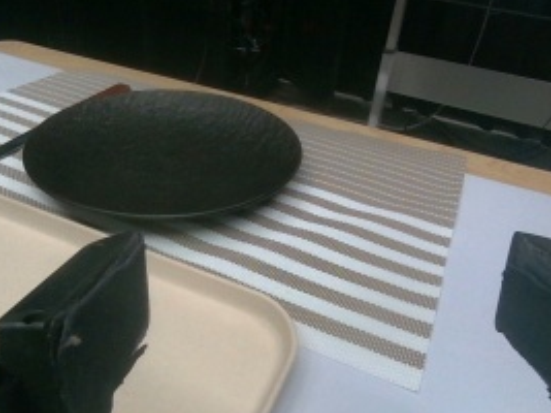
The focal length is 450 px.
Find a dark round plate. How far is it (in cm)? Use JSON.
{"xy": [149, 153], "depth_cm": 36.2}
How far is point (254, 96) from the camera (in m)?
2.035
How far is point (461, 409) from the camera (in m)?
0.212
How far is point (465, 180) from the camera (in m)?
0.392
